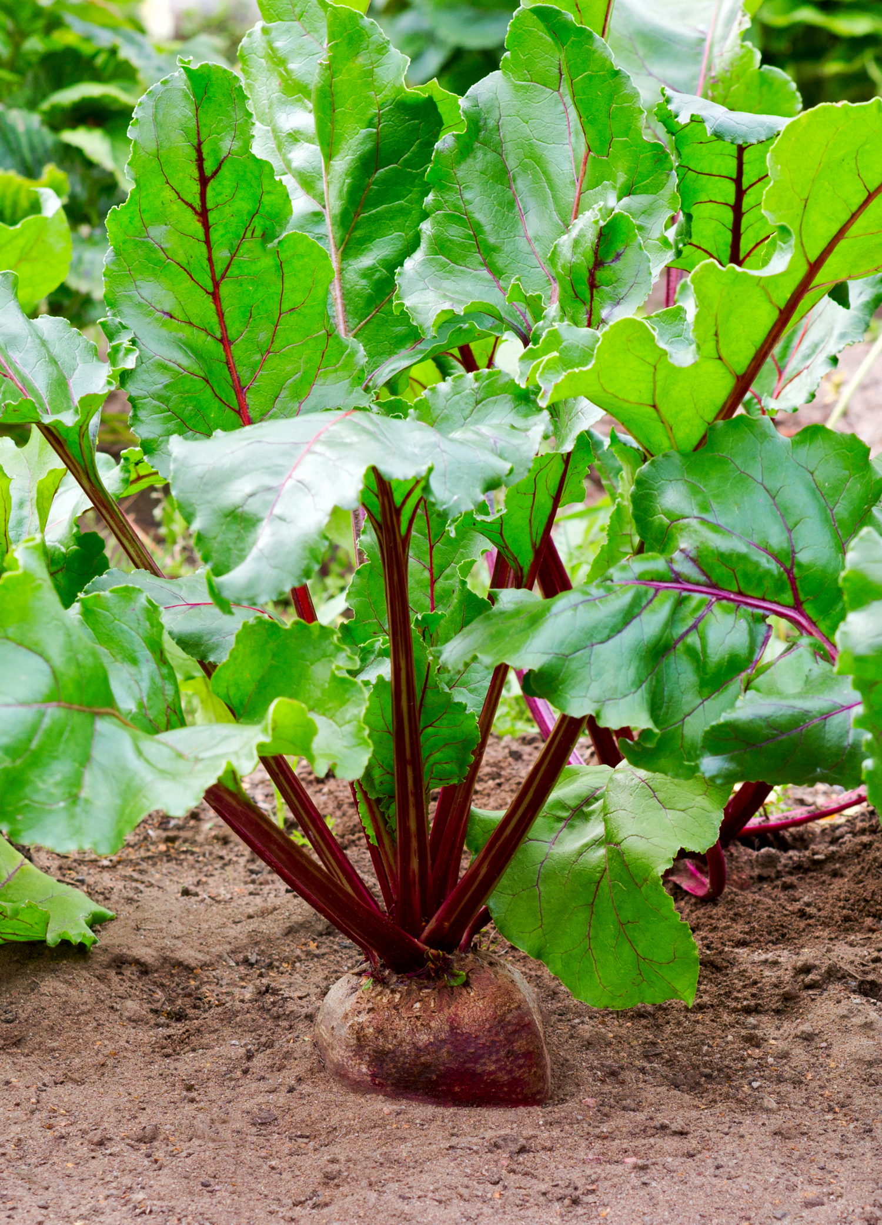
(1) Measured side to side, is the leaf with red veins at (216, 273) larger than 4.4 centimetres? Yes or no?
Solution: Yes
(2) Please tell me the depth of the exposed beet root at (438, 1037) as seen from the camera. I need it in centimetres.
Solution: Somewhere near 57 centimetres.
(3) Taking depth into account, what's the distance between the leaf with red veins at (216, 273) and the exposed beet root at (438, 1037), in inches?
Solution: Roughly 11 inches.
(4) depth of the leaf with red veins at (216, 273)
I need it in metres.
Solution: Roughly 0.55 metres.
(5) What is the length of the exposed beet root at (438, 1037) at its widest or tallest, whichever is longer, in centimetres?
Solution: 8 centimetres.
